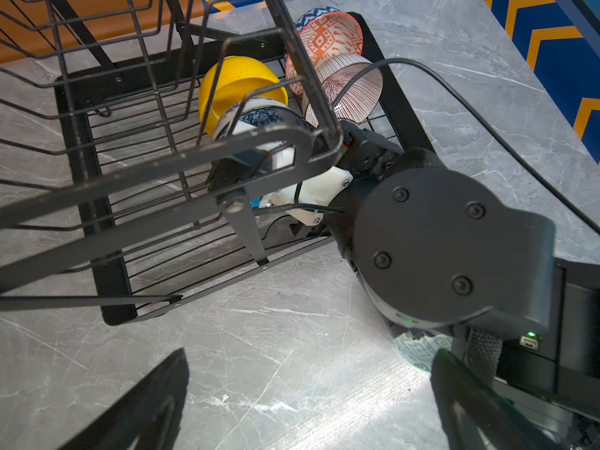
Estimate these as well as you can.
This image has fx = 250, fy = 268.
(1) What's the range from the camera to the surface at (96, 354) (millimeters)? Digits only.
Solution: 305
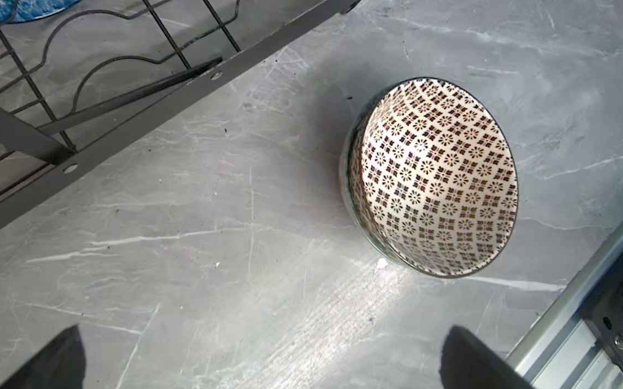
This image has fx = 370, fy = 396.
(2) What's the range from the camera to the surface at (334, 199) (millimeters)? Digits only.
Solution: 300
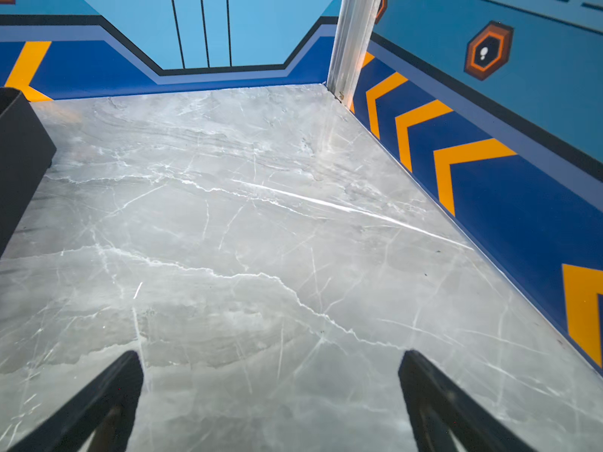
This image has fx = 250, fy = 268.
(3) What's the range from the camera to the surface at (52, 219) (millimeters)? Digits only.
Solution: 191
